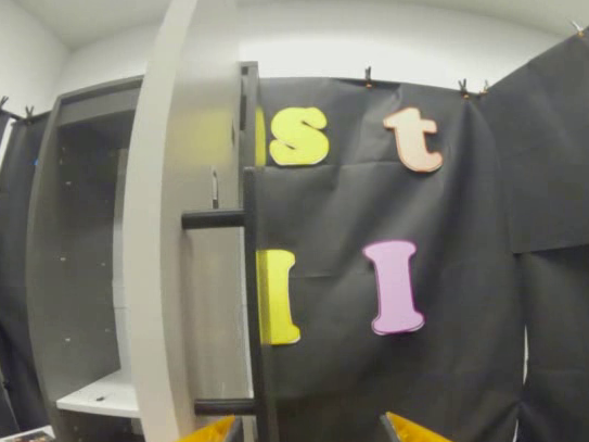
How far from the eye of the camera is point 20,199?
2.880 feet

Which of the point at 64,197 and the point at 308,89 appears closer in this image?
the point at 64,197

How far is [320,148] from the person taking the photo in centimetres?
103.9

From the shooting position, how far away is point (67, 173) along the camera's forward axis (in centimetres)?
51.2

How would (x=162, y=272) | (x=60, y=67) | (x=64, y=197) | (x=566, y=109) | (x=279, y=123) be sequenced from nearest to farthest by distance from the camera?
(x=162, y=272), (x=64, y=197), (x=566, y=109), (x=279, y=123), (x=60, y=67)

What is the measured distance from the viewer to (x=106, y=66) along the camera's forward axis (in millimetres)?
1350

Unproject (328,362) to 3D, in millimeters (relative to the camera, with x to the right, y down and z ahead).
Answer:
(91, 431, 872)

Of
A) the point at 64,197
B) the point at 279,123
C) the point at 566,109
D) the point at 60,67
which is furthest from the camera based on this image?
the point at 60,67

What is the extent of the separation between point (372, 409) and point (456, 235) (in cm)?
61.9

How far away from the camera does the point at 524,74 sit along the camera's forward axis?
79.4 centimetres

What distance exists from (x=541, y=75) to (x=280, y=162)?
84.6 cm

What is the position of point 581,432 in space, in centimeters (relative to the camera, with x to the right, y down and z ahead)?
(78.9, 59.1, 52.4)

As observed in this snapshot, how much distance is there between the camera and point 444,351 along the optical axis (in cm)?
84.6

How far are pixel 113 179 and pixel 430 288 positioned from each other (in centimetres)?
84.5

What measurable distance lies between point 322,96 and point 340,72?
186mm

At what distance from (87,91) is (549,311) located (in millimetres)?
1203

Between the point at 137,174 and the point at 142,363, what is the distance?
7.9cm

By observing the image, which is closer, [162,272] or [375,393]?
[162,272]

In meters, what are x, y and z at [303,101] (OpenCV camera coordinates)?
(0.025, -0.447, 1.085)

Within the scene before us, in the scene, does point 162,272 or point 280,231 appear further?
point 280,231

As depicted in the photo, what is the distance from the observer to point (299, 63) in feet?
3.956

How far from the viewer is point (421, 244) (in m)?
0.926

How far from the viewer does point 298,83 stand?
1.103 meters
